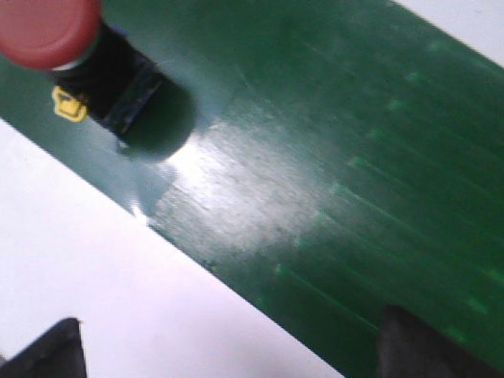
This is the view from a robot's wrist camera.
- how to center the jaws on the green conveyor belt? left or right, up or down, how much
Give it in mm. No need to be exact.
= 52 to the right; 15 up
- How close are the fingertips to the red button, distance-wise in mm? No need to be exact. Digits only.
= 117
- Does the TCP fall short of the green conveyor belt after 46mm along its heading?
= yes
